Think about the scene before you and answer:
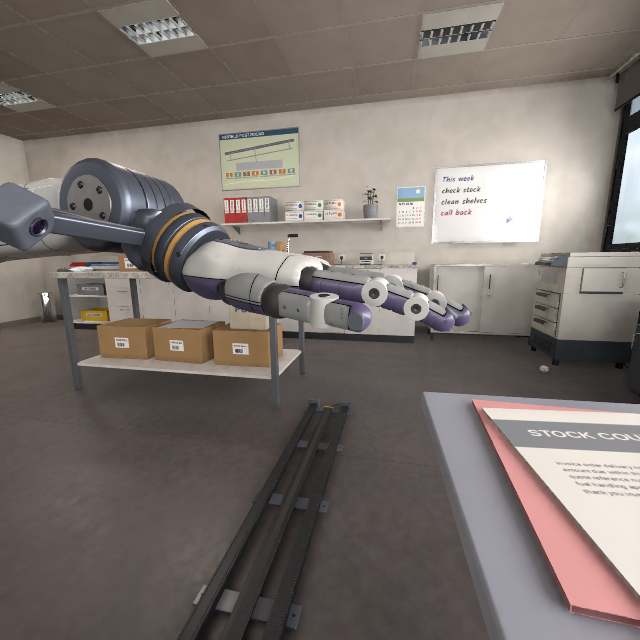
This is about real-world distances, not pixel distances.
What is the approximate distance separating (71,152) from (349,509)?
246.28 inches

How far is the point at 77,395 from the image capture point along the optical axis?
241.2 centimetres

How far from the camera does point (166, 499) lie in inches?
53.28

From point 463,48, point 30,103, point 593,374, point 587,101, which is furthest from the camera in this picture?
point 30,103

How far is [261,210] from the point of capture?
418.2 cm

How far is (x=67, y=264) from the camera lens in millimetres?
5321

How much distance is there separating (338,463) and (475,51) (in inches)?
145.63

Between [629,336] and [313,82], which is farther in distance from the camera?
[313,82]

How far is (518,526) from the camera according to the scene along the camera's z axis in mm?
278

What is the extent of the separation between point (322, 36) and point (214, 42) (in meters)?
0.939

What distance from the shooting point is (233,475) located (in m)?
1.500

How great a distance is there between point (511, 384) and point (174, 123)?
5.136 m

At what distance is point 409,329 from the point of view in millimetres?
3695

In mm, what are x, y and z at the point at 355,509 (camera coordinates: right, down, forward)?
(141, 750, 1289)

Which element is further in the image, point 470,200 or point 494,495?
point 470,200

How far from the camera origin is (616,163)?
347.9 cm

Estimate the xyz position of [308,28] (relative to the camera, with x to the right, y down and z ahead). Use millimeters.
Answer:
(-94, -2387, 2667)

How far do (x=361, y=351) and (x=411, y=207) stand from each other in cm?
195.3

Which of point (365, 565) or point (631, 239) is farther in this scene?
point (631, 239)

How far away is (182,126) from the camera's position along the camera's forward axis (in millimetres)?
4494

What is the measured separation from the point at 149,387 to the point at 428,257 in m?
3.402

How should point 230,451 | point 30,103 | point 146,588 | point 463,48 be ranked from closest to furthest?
point 146,588
point 230,451
point 463,48
point 30,103

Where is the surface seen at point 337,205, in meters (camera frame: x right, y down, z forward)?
(0.214, -1.400, 3.980)
